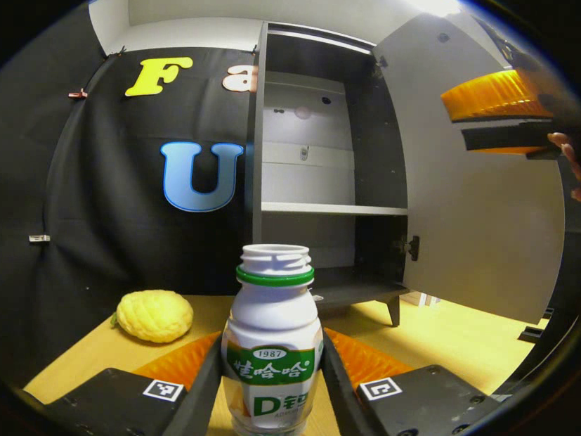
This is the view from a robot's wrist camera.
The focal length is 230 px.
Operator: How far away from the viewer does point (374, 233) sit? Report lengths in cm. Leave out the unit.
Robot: 63.1
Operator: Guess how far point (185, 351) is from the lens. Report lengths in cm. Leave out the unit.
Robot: 9.7
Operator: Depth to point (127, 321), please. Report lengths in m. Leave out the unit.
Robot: 0.347
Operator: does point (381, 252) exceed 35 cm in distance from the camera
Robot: Yep
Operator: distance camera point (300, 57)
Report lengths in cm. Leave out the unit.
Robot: 58.1
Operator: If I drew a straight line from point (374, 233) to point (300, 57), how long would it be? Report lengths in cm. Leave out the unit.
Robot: 70.2
